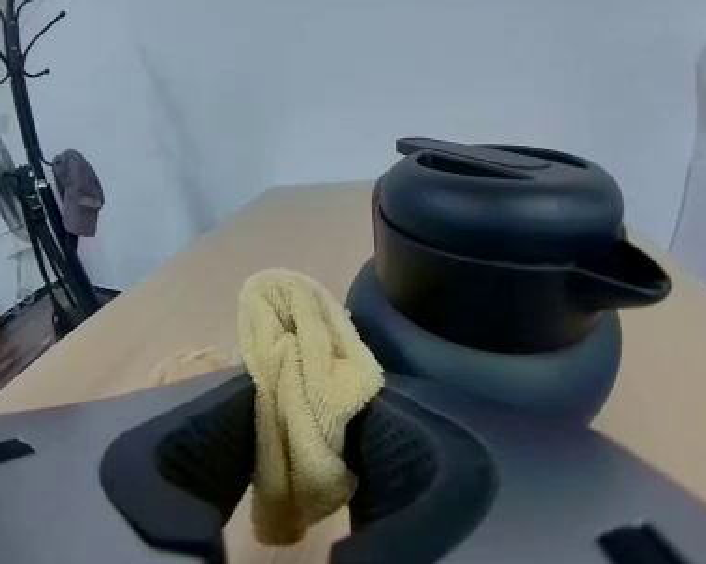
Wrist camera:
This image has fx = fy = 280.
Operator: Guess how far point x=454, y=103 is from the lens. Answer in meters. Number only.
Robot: 0.797
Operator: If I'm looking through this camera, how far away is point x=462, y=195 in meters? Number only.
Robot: 0.084
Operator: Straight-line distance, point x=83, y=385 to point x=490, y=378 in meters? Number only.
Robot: 0.447
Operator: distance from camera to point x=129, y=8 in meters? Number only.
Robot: 0.669
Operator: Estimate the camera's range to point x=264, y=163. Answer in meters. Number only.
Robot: 1.015
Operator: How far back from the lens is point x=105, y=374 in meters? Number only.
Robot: 0.295
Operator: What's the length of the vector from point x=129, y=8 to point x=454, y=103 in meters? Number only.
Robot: 1.496
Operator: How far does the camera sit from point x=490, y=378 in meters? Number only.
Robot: 0.098
